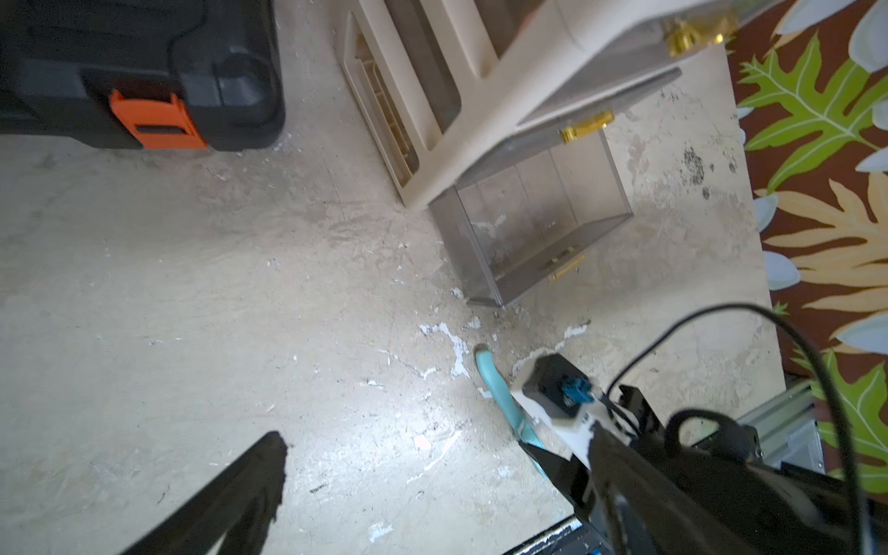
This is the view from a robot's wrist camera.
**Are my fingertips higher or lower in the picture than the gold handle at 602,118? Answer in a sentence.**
The fingertips are lower in the picture.

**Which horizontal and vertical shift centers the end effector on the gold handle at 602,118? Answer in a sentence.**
Adjust 113mm to the right and 80mm up.

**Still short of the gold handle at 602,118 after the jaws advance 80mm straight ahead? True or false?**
true

